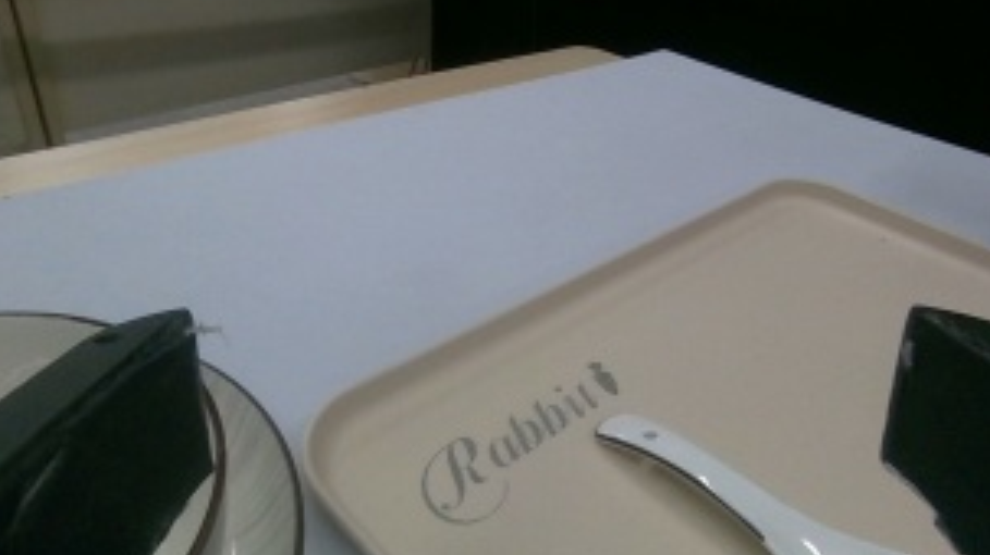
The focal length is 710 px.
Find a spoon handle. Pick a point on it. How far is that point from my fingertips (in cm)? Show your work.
Where the fingertips would meet: pixel (535, 334), depth ~ 11.4 cm
Spoon handle: pixel (628, 432), depth ~ 25.5 cm
Forward = object depth - fingertip depth = 25.5 - 11.4 = 14.1 cm
Right of the fingertips ~ 4.6 cm
Down from the fingertips ~ 4.4 cm
Total distance = sqrt(forward**2 + right**2 + down**2) = sqrt(14.1**2 + 4.6**2 + 4.4**2) = 15.5 cm
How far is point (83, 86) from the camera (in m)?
1.357
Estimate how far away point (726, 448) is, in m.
0.264
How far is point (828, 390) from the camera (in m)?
0.297
